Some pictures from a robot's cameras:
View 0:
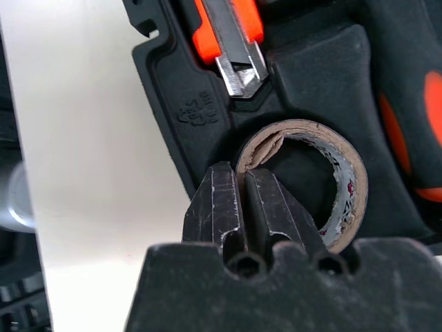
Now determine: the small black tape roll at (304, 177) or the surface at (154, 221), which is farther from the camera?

That's the surface at (154, 221).

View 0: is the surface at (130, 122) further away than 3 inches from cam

Yes

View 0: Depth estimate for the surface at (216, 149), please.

It's about 4 inches away.

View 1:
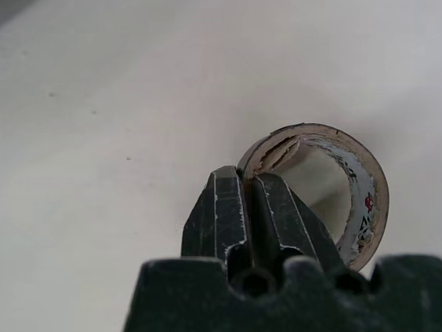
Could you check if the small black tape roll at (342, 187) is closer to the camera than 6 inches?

Yes

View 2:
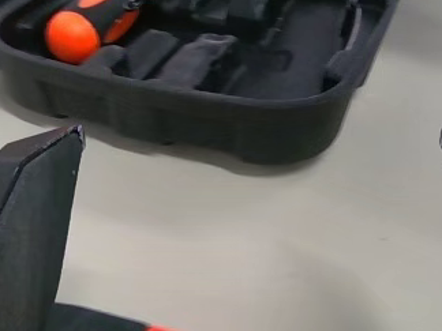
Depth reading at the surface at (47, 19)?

That's 9 inches.

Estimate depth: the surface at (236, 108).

7 inches, roughly.

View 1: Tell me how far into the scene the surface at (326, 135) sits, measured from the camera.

That's 5 inches.

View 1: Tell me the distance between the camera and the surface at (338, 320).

It's 2 inches away.

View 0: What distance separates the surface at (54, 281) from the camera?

6 inches or so.

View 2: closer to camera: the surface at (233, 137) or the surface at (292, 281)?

The surface at (292, 281) is the nearer one.

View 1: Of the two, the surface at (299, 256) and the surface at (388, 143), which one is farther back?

The surface at (388, 143) is the more distant one.

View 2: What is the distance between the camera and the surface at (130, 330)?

About 5 inches from the camera.

